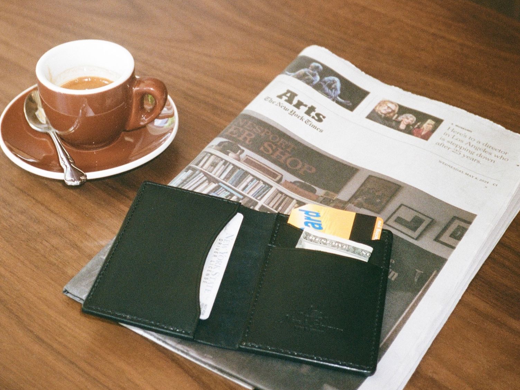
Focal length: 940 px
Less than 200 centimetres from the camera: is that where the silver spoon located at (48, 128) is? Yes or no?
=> yes
